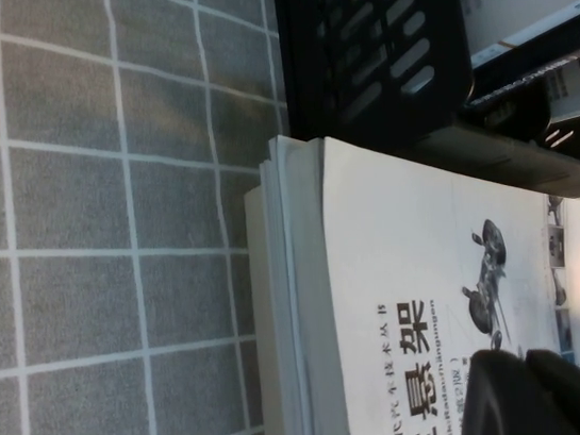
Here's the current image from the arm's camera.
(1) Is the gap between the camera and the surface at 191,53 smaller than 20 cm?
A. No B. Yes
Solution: A.
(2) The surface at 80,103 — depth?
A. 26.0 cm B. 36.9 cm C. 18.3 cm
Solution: A.
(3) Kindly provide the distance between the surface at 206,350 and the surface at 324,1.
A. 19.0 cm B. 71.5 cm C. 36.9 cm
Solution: A.
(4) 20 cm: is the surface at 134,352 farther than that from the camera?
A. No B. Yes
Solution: B.
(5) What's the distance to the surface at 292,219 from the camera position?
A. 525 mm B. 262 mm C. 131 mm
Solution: B.
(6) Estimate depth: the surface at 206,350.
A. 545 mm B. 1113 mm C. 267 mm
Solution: C.
